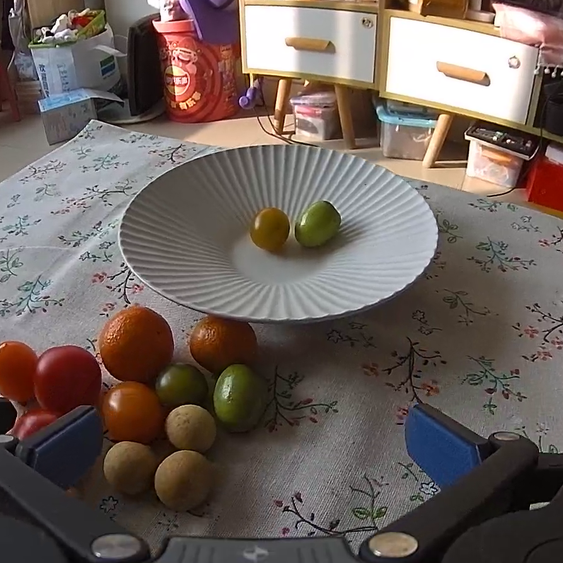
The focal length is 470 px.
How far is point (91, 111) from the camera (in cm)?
138.5
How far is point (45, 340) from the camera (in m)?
0.28
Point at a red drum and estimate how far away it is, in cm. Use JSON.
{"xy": [191, 74], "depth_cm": 129.4}
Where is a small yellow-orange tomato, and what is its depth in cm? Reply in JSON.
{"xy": [270, 228], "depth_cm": 31.8}
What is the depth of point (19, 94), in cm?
163.6
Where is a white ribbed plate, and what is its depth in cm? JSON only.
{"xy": [163, 263], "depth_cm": 28.3}
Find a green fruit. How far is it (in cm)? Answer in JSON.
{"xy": [318, 224], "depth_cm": 31.4}
